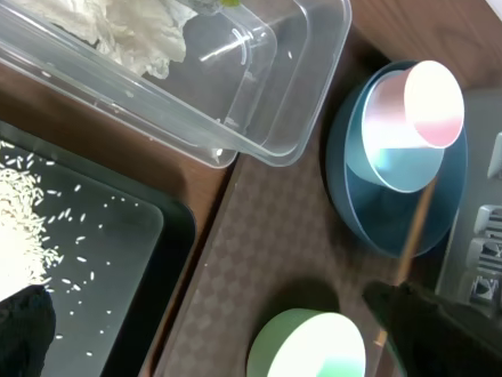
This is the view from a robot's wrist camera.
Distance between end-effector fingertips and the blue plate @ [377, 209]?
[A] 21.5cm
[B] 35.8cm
[B]
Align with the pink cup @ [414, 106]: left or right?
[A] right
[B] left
[A]
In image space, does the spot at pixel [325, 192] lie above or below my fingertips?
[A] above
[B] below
[A]
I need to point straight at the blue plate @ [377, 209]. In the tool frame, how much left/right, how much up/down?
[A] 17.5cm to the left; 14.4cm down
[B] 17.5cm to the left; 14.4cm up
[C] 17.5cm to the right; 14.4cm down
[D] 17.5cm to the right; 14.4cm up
[C]
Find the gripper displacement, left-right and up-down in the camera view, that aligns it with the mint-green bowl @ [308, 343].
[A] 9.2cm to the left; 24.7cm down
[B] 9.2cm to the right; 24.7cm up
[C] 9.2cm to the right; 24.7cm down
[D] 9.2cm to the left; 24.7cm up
[C]
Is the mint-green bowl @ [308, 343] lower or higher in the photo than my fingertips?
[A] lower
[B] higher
[A]
